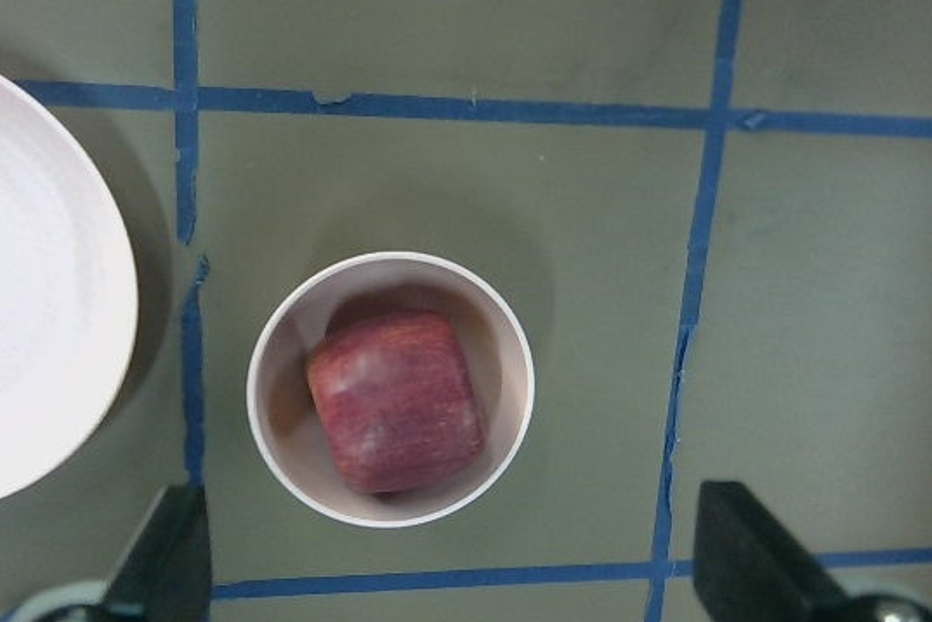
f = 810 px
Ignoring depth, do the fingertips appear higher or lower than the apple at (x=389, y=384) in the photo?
The fingertips are lower in the photo.

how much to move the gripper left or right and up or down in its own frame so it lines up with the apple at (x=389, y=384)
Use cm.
Move 1.5 cm to the left and 2.3 cm down.

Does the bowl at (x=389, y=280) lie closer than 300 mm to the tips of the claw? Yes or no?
Yes.

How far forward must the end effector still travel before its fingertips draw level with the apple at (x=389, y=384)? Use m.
About 0.156 m.

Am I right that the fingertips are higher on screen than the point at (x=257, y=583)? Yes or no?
Yes.

